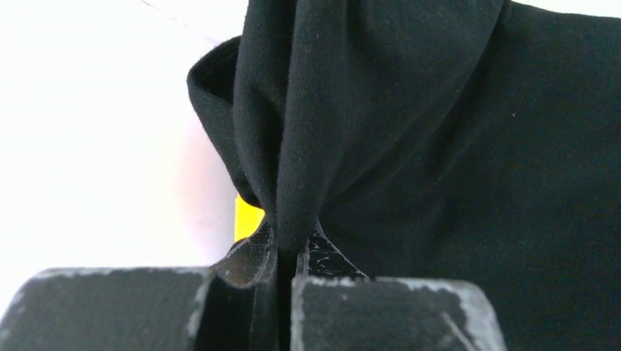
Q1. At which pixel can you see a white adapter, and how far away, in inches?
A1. not in the image

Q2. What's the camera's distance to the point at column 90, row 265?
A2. approx. 12.6 in

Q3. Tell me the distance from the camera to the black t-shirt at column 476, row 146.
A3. approx. 7.9 in

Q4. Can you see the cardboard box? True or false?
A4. false

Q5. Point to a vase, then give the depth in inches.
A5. not in frame

